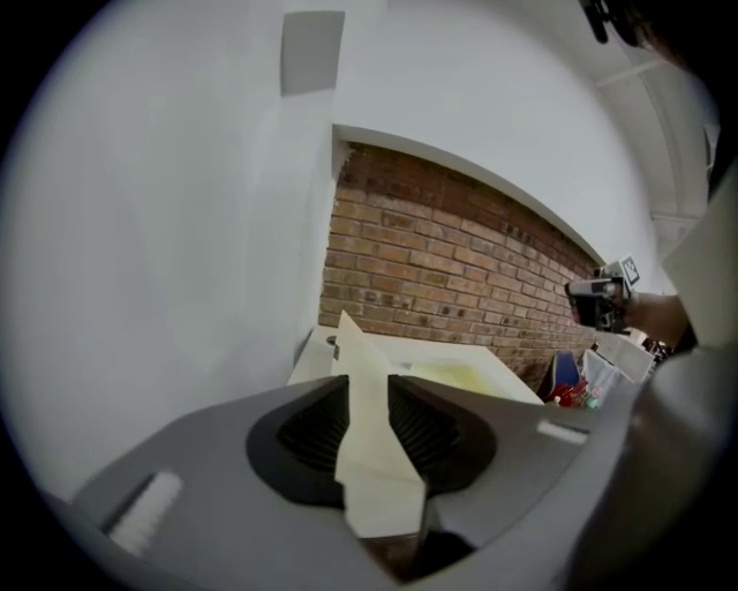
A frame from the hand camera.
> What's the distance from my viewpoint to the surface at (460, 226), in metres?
0.598 m.
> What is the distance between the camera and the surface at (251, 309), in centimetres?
It's 36.0 cm away.
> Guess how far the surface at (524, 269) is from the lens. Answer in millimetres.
About 666 mm.
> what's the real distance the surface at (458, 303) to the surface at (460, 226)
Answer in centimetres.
Just about 30.8 cm.
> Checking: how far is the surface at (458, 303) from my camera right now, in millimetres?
Approximately 682 mm.
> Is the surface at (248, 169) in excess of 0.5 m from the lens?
no
